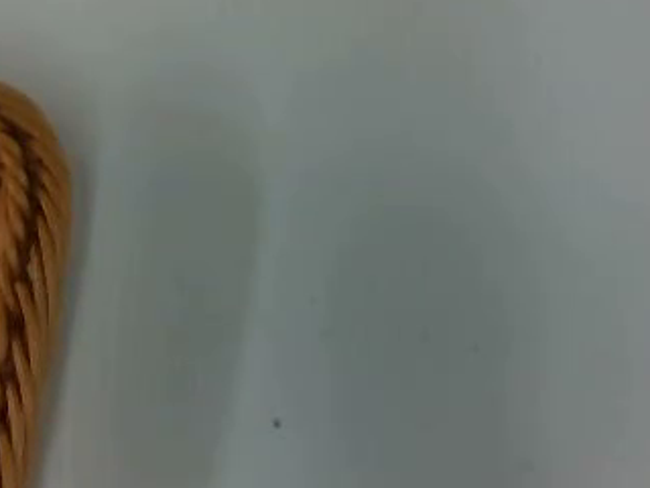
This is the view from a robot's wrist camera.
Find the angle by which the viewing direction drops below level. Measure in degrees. 74
